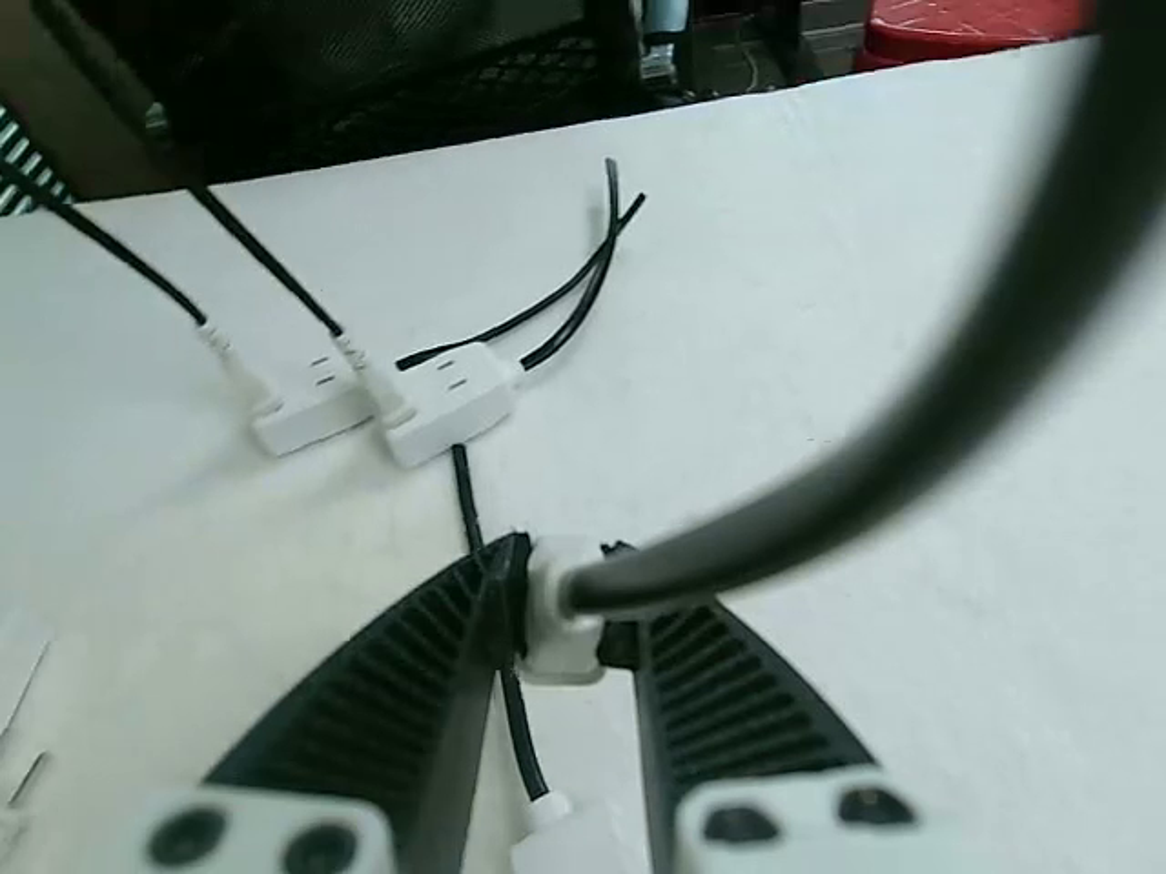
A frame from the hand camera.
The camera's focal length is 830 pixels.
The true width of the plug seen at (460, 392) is 31 mm.
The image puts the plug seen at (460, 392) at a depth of 290 mm.
